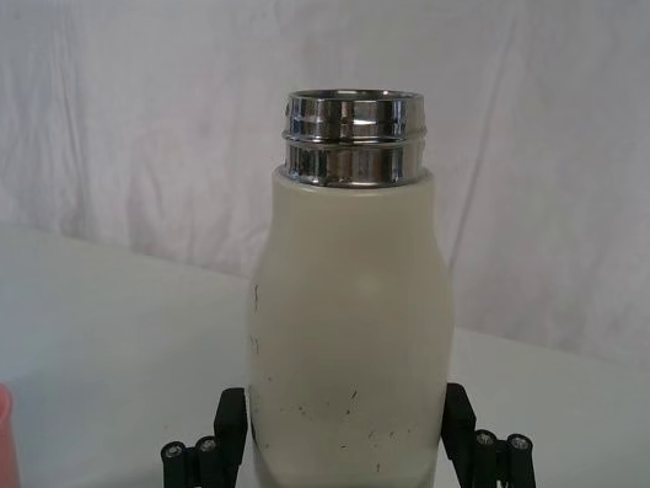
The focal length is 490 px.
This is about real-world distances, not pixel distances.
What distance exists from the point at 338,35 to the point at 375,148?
40.3 centimetres

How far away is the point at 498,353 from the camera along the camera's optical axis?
0.422 meters

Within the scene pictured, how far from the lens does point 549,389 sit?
375 mm

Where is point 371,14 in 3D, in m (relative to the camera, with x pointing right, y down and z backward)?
(0.044, -0.219, -0.458)

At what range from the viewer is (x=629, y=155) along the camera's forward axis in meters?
0.401

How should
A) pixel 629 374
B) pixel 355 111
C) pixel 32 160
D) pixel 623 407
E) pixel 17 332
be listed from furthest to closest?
pixel 32 160
pixel 17 332
pixel 629 374
pixel 623 407
pixel 355 111

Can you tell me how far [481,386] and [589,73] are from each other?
0.889 ft

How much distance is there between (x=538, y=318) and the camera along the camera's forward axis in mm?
475

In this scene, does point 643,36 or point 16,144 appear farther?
point 16,144

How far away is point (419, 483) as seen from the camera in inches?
5.92

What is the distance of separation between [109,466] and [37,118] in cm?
58.5

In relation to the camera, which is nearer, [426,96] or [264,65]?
[426,96]

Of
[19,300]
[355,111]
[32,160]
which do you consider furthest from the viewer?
[32,160]

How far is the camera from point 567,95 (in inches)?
16.05

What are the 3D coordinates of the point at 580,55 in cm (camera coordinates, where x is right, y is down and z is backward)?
(21.0, -15.5, -39.5)

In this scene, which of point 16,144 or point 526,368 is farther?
point 16,144

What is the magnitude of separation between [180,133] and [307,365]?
1.719 feet

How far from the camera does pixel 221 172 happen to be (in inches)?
23.12

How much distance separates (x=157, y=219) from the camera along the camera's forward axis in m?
0.656

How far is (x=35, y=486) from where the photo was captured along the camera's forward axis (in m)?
0.279

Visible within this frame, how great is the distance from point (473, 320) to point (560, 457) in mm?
202

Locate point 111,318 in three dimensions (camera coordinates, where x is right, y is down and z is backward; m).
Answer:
(-0.204, 0.072, -0.460)
